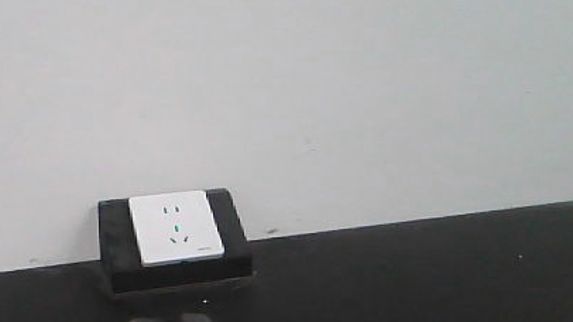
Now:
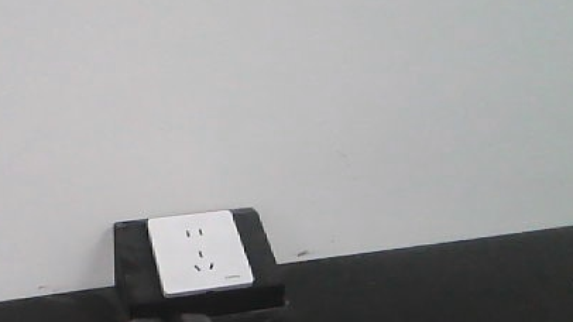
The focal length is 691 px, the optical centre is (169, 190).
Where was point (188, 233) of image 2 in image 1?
[165, 210]
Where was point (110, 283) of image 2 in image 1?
[96, 257]
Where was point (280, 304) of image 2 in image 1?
[247, 274]
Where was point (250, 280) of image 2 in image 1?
[220, 251]
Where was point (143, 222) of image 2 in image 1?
[125, 201]
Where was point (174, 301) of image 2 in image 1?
[152, 270]
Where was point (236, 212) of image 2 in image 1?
[210, 192]
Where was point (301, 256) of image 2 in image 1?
[270, 233]
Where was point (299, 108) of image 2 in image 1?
[267, 97]
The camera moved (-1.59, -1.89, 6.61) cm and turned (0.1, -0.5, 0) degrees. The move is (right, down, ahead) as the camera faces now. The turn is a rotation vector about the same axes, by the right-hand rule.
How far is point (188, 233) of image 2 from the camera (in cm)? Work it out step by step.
Match in image 1: (165, 210)
Lens distortion: small
With the camera's turn undone = (165, 210) rotated by (-0.1, 0.5, 0) degrees = (171, 211)
Shift in y = 211 − 233 = -22 px
Pixels from centre = 211 − 190 = 21 px
Depth = (focal length × move down − pixels from centre × move ahead) / shift = (691 × (-1.89) − 21 × 6.61) / (-22) = (-1305.99 − 138.81) / (-22) = -1444.8 / (-22) = 65.7 cm
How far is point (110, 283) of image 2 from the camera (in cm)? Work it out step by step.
Match in image 1: (96, 257)
Lens distortion: small
With the camera's turn undone = (96, 257) rotated by (-0.1, 0.5, 0) degrees = (102, 258)
Shift in y = 258 − 283 = -25 px
Pixels from centre = 258 − 190 = 68 px
Depth = (focal length × move down − pixels from centre × move ahead) / shift = (691 × (-1.89) − 68 × 6.61) / (-25) = (-1305.99 − 449.48) / (-25) = -1755.47 / (-25) = 70.2 cm
